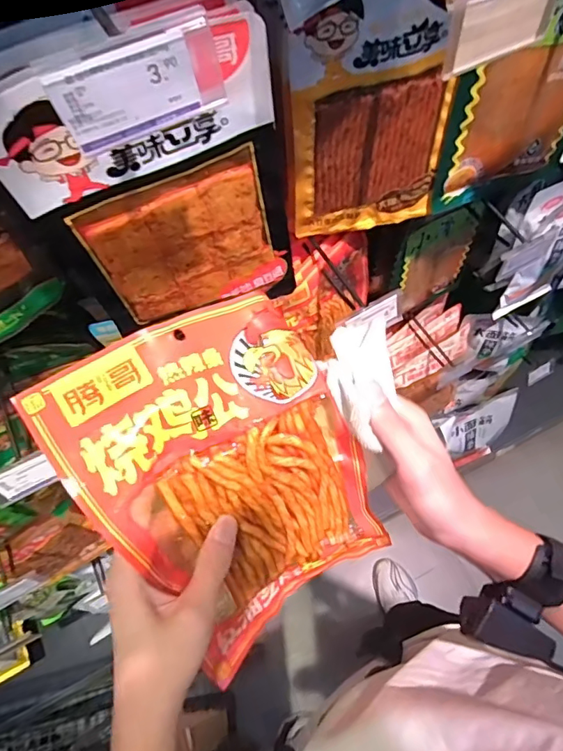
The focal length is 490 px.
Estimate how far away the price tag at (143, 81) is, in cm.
23.4
